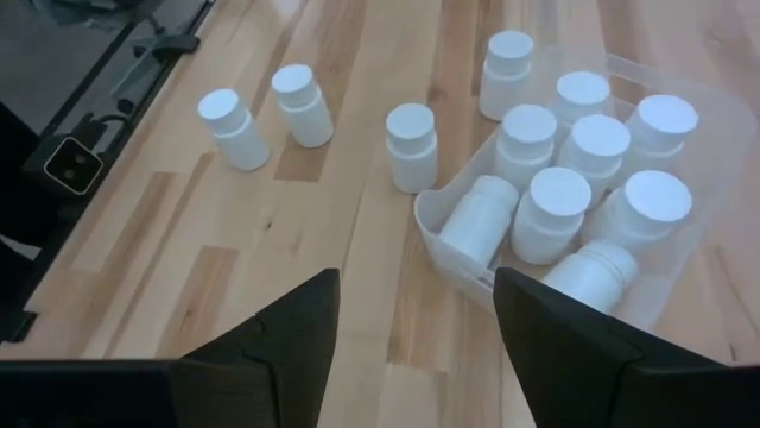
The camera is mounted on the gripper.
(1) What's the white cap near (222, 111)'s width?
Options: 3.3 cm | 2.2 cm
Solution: 3.3 cm
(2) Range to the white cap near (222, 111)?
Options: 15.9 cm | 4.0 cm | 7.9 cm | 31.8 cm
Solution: 31.8 cm
